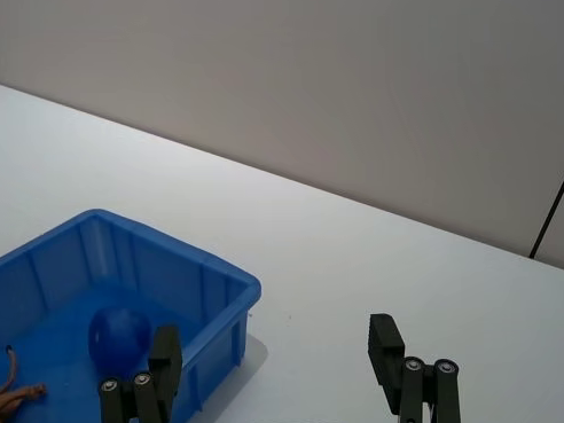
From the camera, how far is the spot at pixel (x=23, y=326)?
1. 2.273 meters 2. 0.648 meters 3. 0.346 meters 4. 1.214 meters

3

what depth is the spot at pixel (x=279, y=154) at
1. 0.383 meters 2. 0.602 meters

2

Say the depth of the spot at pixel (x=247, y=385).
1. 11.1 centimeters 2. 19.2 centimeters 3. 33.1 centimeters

3

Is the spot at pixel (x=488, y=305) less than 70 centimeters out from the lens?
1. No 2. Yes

2

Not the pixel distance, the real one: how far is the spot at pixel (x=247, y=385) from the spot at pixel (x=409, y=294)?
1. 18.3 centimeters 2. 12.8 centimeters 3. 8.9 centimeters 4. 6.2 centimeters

1

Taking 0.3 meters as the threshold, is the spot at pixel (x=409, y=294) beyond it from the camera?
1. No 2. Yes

2

